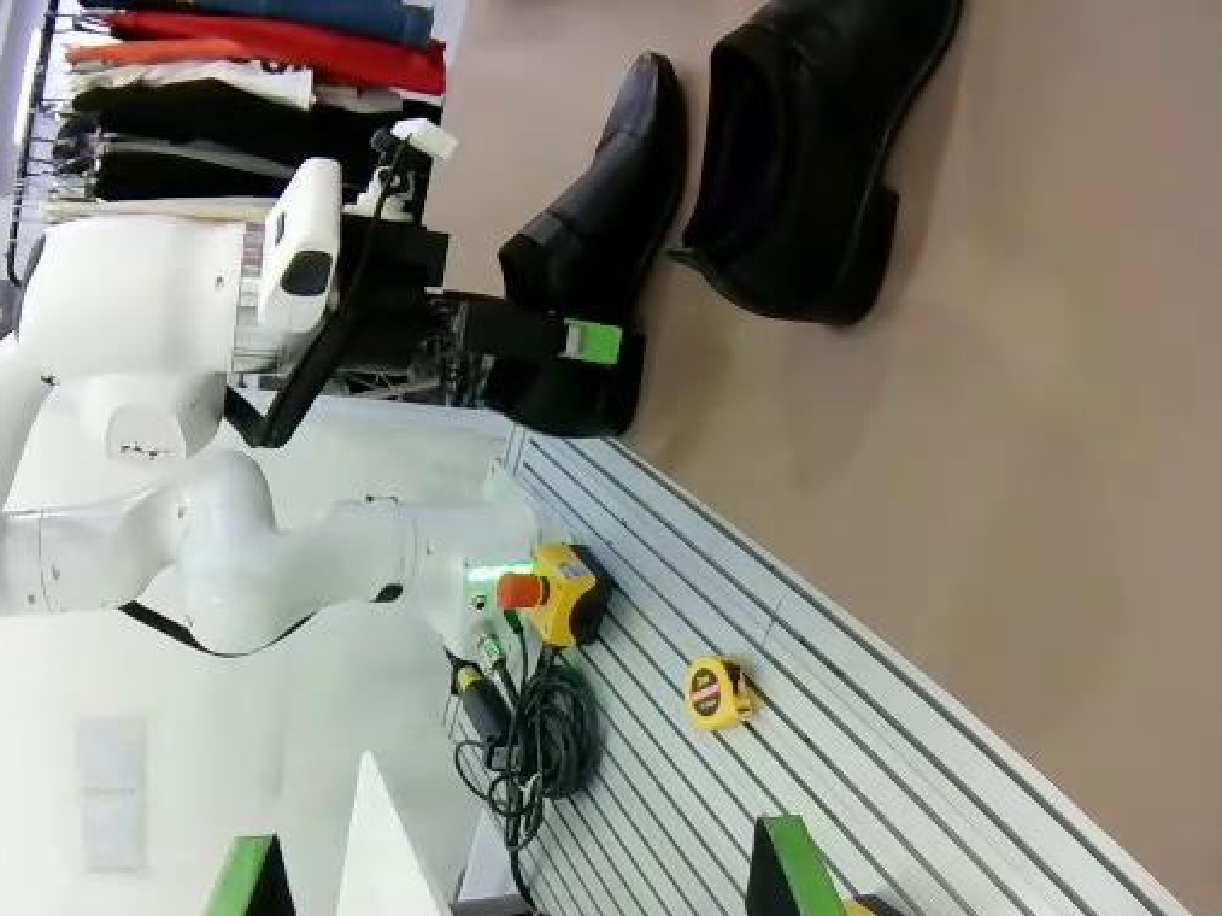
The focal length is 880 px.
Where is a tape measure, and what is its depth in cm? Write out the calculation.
Pixel: (721, 702)
Edges: (708, 657), (726, 727)
Apparent span = sqrt((726 - 708)**2 + (727 - 657)**2) = 72 px
Physical span ~ 5.8 cm
Distance = focal length * physical span / apparent span = 880 * 5.8 / 72 = 70.9 cm
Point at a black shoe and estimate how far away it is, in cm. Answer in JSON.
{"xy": [823, 75], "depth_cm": 31.3}
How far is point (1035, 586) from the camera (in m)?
0.311
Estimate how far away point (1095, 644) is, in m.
0.284
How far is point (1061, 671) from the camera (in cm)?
29.8
